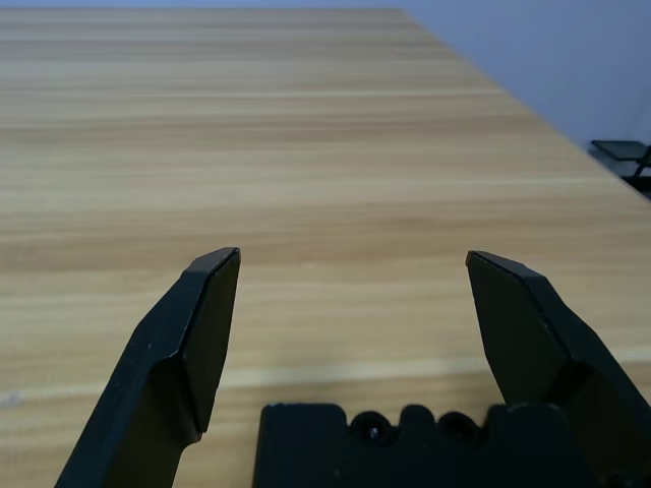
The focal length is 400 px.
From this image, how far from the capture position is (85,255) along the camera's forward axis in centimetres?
25.6

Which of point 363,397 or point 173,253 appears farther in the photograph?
point 173,253

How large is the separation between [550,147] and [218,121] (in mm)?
323

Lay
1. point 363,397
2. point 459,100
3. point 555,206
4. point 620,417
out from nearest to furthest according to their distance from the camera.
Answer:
point 620,417 < point 363,397 < point 555,206 < point 459,100

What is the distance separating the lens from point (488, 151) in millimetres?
366

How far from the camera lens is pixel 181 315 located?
0.087 metres

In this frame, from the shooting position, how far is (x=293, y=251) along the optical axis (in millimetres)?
259

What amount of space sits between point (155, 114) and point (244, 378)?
0.315 m

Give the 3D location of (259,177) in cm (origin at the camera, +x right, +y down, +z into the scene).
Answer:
(-4.8, -5.4, 32.4)

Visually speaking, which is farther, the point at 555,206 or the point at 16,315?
the point at 555,206

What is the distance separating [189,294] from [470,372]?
0.163 meters

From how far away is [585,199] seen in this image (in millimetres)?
317

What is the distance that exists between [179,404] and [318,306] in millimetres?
147

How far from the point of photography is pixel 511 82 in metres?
0.863

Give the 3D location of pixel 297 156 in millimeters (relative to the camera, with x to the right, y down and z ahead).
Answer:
(-19, -77, 349)

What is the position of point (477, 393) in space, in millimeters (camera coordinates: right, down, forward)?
(78, 74, 196)

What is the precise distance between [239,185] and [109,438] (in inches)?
10.43

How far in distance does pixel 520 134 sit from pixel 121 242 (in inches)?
14.59

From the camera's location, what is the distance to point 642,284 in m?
0.253

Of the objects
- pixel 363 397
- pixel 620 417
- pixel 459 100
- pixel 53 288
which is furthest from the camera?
pixel 459 100

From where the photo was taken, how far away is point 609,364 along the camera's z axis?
7.6cm

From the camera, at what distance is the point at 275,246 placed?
0.262 m
